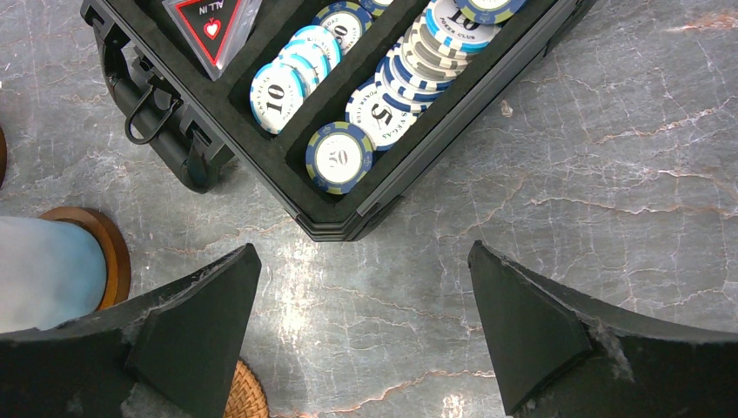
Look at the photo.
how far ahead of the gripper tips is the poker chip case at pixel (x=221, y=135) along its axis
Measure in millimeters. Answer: 86 millimeters
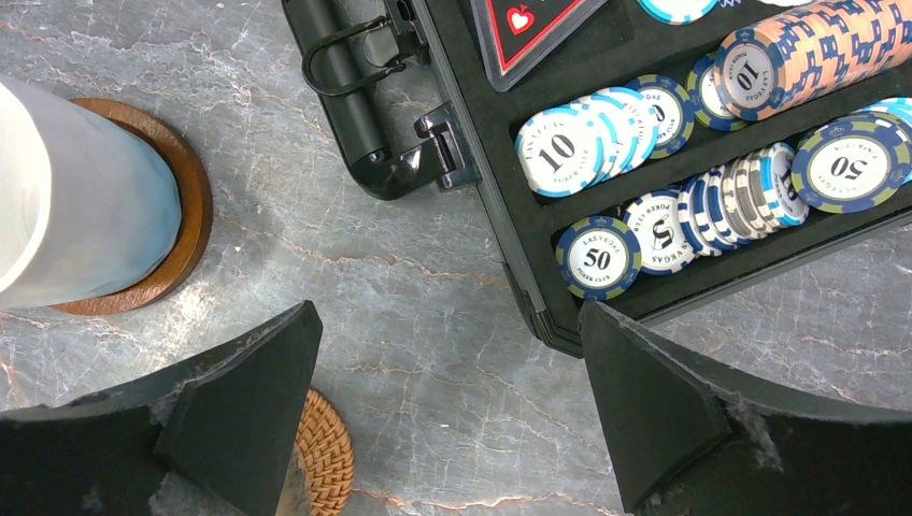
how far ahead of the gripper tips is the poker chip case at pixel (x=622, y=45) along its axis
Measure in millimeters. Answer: 117 millimeters
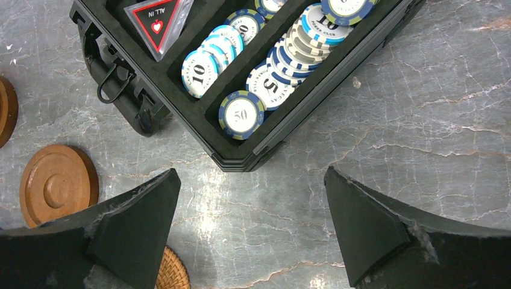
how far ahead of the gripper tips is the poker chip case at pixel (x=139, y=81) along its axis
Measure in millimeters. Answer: 108 millimeters
